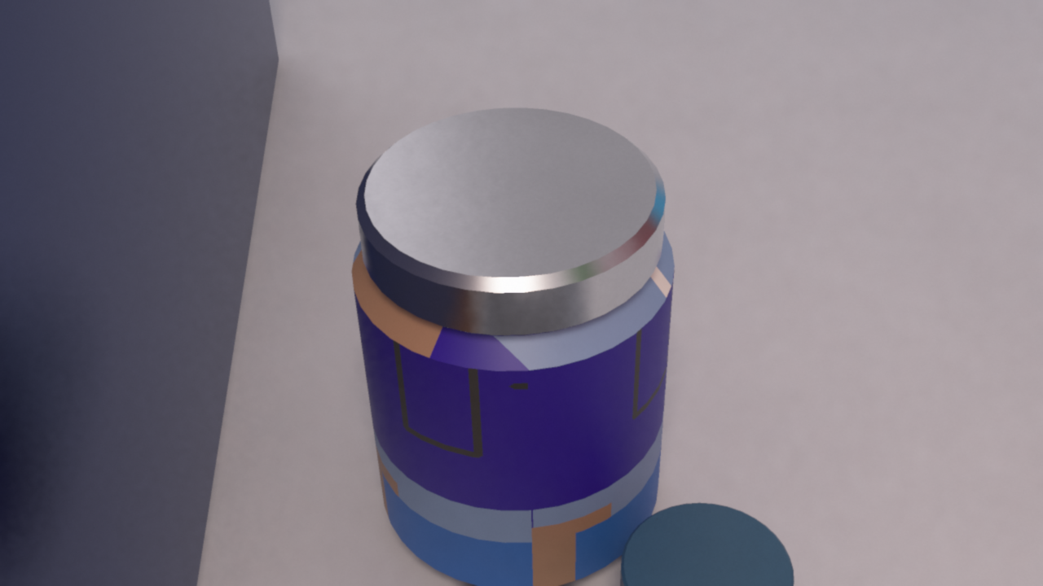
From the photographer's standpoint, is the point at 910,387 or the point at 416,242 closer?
the point at 416,242

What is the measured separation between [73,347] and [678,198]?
243 mm

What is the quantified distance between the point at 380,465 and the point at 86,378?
0.293ft

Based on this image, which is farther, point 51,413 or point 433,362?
point 433,362

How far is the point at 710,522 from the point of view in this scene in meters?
0.28

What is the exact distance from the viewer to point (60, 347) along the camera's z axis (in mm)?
214

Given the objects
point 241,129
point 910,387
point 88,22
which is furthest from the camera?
point 241,129

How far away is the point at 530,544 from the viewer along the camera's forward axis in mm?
284

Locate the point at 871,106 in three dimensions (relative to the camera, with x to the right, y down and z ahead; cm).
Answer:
(12.9, -6.9, 46.3)

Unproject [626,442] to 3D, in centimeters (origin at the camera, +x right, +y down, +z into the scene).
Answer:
(2.3, 3.3, 27.6)

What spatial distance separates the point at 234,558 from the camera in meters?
0.31

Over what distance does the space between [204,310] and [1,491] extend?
0.487ft

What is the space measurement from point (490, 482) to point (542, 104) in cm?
22.8

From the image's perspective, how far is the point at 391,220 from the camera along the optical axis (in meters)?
0.25

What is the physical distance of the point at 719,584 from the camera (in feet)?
0.88

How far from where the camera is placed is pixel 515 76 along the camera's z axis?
1.592 feet

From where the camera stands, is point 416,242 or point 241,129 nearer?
point 416,242

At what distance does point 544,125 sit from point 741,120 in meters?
0.20

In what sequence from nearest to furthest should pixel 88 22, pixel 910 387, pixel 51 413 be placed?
pixel 51 413, pixel 88 22, pixel 910 387

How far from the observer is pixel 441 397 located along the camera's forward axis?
25.8 centimetres

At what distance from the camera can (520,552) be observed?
0.936 feet

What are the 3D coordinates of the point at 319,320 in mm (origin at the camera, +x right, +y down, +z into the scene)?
(-61, 8, 378)

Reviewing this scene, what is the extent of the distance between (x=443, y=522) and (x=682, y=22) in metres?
0.29
